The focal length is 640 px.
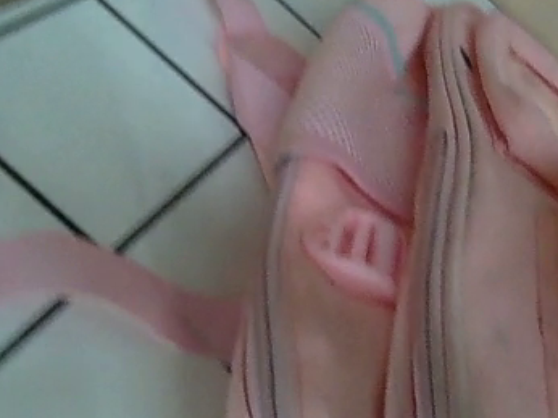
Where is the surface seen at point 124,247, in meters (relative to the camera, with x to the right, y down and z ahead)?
(-0.058, 0.015, 0.238)

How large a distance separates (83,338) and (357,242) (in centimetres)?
9.8

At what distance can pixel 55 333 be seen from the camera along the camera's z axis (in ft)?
0.68

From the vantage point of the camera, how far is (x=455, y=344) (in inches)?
6.85

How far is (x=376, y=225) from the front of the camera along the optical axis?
0.742ft

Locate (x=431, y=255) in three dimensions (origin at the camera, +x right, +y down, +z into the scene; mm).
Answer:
(47, 15, 197)

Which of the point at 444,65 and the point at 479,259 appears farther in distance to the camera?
the point at 444,65

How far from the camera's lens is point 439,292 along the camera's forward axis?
18.7 centimetres

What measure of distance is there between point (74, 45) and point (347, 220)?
14.5cm

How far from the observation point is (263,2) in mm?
364

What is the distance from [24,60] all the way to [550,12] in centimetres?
40.0

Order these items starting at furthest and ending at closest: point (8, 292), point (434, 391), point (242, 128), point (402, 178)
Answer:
1. point (242, 128)
2. point (402, 178)
3. point (8, 292)
4. point (434, 391)

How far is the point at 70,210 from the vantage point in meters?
0.23

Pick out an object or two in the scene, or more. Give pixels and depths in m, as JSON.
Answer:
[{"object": "loose strap", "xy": [68, 281], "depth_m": 0.219}]

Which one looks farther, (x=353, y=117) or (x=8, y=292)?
(x=353, y=117)

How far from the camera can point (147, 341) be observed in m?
0.22

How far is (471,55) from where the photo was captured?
1.011ft

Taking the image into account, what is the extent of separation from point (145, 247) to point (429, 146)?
0.376 ft
